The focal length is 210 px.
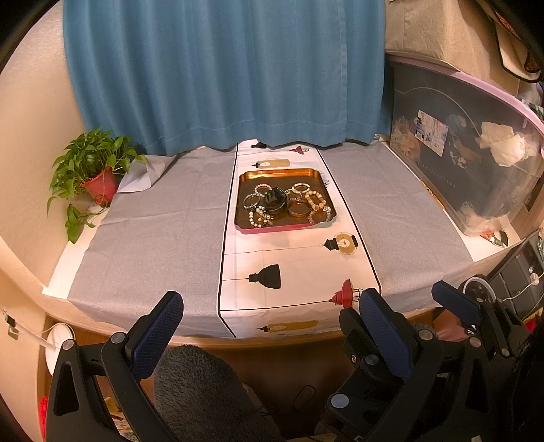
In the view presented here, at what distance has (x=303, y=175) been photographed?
2.140 feet

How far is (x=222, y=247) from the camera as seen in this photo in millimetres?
472

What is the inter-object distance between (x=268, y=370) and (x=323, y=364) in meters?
0.224

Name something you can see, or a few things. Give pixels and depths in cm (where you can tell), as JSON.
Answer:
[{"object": "large clear storage box", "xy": [475, 150]}, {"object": "dark wide bangle", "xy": [275, 200]}, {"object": "gold bangle", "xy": [298, 208]}, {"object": "copper tray", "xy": [272, 174], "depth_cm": 66.0}, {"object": "potted green plant", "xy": [99, 169], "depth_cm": 55.4}, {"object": "blue curtain", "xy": [224, 67], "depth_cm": 56.4}]

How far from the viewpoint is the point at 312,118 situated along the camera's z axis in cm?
68.4

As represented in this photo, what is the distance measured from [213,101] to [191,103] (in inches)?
4.09

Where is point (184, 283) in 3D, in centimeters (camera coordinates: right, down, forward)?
(-18.3, 11.3, 41.1)

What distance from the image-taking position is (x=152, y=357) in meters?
0.071

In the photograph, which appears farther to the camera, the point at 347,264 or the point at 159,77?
the point at 159,77

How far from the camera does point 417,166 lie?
2.037 ft

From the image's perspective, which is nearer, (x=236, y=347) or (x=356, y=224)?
(x=356, y=224)

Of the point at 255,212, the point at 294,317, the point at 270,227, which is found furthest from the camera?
the point at 255,212

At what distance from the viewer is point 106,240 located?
0.514 m

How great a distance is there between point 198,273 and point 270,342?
463mm

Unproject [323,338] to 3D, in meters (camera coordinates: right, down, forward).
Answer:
(0.208, 0.424, 0.723)

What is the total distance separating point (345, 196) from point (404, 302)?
13.13 inches

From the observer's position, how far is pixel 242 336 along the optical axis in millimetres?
466

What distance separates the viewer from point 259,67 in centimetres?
54.8
